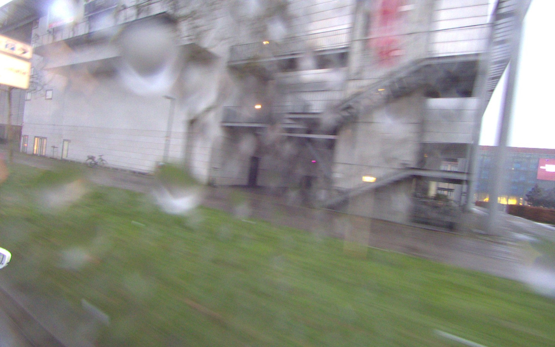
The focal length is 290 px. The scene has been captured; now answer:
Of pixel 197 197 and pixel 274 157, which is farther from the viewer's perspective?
pixel 274 157

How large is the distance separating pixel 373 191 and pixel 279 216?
5840mm

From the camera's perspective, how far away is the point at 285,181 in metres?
28.4

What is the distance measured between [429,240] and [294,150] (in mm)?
21330

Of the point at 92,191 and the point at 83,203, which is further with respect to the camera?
the point at 92,191

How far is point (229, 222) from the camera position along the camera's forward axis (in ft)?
23.6

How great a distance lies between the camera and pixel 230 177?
2127 centimetres

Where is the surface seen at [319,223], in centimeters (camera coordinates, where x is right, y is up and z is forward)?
(136, -135, 944)

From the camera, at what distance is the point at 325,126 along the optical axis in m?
15.3

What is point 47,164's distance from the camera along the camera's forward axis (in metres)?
10.9

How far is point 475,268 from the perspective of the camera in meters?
5.94

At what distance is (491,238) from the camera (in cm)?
1037

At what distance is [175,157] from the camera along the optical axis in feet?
69.1

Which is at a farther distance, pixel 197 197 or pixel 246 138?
pixel 246 138

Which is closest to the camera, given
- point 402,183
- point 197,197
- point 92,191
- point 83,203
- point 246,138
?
point 83,203

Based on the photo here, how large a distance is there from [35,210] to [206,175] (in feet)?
44.7

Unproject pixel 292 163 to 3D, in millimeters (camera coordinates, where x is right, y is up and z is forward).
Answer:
(1472, 1751, 29368)

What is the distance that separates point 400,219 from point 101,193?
1196cm

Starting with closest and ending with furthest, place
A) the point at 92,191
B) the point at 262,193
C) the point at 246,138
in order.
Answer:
the point at 92,191
the point at 262,193
the point at 246,138

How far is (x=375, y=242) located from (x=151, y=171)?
18682 millimetres

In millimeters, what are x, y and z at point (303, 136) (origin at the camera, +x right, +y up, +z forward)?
(1740, 3057, 20120)

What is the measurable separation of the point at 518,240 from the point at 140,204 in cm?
1338

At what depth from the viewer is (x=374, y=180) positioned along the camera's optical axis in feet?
38.7
